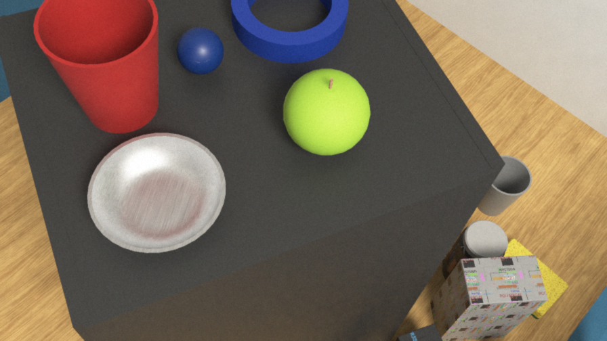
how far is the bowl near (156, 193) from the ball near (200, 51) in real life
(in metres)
0.123 meters
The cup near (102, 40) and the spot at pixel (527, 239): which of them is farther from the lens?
the spot at pixel (527, 239)
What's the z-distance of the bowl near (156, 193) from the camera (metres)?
0.496 meters
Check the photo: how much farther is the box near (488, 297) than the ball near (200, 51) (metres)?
0.318 meters
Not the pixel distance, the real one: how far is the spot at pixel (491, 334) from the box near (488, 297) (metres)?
0.169 meters
